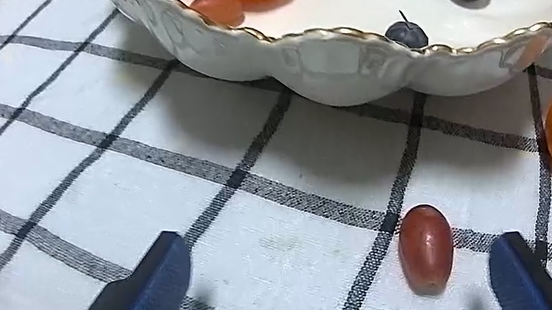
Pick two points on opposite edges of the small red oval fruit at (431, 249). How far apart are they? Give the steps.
Real span ≈ 1.8 cm
Edge pixels: (399, 249), (453, 249)
Span in the image = 453 - 399 = 54 px
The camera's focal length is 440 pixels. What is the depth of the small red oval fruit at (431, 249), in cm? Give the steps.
Distance = focal length × real span / span in the image = 440 × 1.8 / 54 = 14.7 cm
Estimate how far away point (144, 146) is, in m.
0.173
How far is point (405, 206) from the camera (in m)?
0.162
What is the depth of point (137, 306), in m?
0.076
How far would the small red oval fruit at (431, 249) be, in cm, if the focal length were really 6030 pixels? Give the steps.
Distance = focal length × real span / span in the image = 6030 × 1.8 / 54 = 201.0 cm
